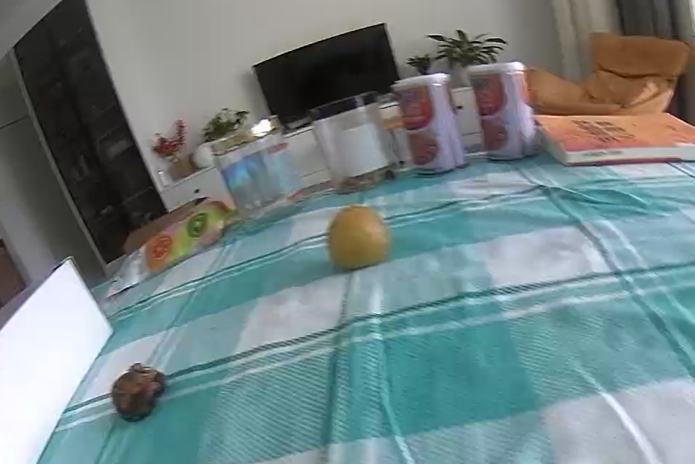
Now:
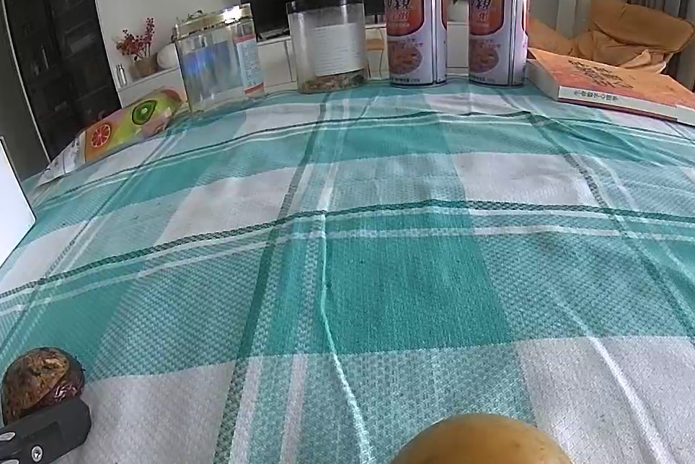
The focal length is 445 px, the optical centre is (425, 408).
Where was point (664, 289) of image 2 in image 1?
[669, 338]
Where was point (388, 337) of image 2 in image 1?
[441, 417]
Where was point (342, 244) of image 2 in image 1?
[395, 343]
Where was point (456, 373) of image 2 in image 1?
[495, 441]
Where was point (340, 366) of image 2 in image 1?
[404, 446]
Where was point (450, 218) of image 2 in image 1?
[482, 307]
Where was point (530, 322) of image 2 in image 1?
[553, 389]
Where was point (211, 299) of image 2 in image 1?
[293, 399]
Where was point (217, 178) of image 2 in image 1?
[279, 287]
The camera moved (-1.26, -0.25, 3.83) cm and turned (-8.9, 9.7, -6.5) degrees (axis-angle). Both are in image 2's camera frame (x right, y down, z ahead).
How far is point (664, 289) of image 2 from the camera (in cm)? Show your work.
In image 1: (669, 338)
Lens distortion: too large to triangulate
Depth by eye: about 17.2 cm
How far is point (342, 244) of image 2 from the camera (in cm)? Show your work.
In image 1: (395, 343)
Lens distortion: too large to triangulate
Depth by eye: about 19.1 cm
